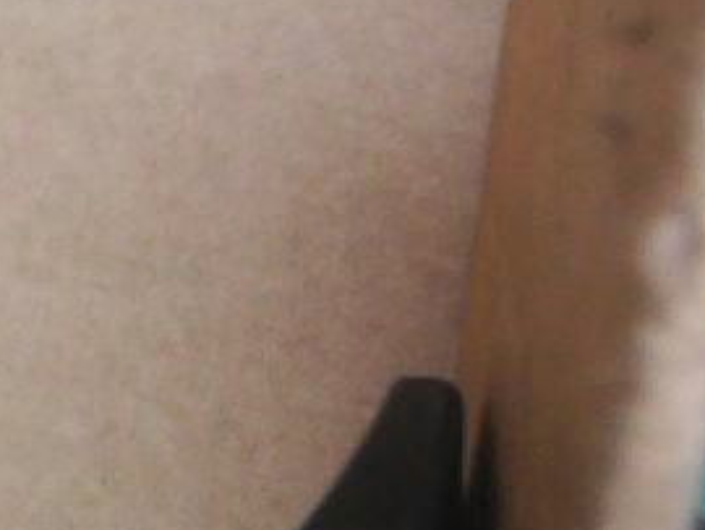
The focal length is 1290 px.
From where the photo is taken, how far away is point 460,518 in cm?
10.9

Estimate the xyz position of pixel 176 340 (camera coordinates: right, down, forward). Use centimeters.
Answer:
(-2.2, 0.9, 16.9)

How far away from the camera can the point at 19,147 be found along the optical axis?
169 mm

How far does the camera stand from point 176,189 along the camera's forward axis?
165 mm

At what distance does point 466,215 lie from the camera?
157mm

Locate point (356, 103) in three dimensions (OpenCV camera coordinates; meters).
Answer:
(0.000, -0.020, 0.156)

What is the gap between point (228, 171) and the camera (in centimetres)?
16.2

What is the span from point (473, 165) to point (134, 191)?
43mm

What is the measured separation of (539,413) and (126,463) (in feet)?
0.273

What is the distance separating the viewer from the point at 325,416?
165 mm

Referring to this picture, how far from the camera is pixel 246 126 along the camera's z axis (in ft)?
0.526

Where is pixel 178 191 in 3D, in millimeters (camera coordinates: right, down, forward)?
(-22, -9, 164)

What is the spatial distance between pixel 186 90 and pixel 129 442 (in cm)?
4.6

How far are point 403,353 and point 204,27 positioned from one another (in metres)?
0.047

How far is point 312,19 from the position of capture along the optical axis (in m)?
0.156

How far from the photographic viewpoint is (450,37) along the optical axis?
15.2 centimetres
